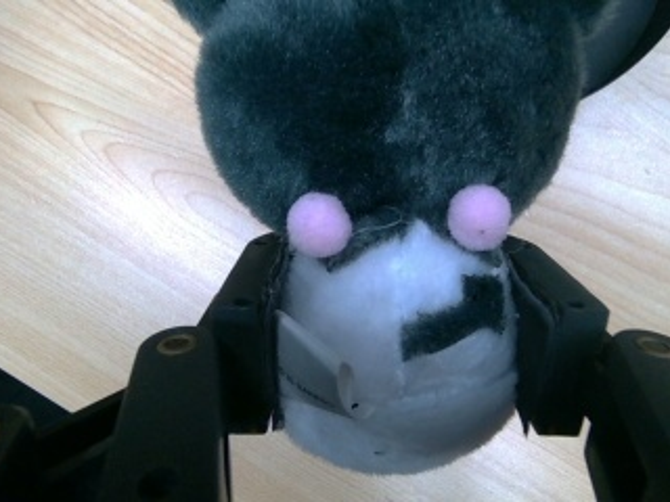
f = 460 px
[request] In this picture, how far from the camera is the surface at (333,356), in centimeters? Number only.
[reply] 7.2
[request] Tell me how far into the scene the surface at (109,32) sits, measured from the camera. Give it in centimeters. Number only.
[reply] 23.4
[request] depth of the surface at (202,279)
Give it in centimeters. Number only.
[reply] 23.8
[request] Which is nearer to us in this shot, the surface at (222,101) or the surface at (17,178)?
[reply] surface at (222,101)
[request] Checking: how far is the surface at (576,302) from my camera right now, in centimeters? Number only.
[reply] 7.3
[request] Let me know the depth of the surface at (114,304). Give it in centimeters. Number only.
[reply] 24.5
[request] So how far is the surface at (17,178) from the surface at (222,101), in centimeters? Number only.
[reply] 23.3
